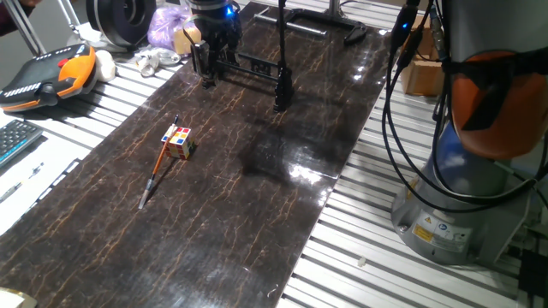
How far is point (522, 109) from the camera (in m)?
0.456
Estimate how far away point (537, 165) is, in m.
0.495
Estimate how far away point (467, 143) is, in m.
0.508
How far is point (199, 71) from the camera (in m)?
0.752
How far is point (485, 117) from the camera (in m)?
0.477
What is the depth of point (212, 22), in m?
0.708
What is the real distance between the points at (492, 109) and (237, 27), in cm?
51.9
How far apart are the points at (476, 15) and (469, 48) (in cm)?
3.7
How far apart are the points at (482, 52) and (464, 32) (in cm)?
3.3
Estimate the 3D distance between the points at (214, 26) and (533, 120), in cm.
51.9
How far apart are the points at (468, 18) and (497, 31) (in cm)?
3.5
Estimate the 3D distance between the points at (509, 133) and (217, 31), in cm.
50.2
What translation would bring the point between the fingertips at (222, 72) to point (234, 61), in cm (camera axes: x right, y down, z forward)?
2.3, -2.9, 2.2
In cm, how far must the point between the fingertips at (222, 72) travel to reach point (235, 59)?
4.4
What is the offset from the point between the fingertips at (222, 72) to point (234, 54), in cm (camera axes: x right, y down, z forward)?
2.5, -4.0, 0.8
